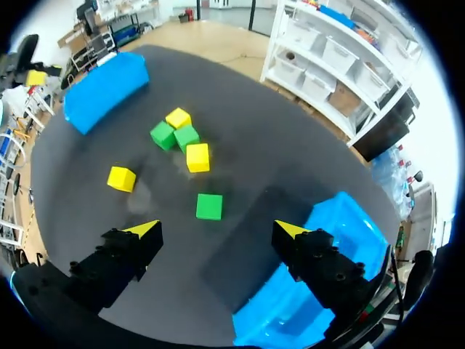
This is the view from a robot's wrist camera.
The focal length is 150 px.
Question: Suppose the fingers open to 10 mm. Is the yellow cube at (197, 158) too wide to slip between them?
Answer: yes

Question: Compared with 54 mm, is the green cube at (208, 203) wider?
Answer: no

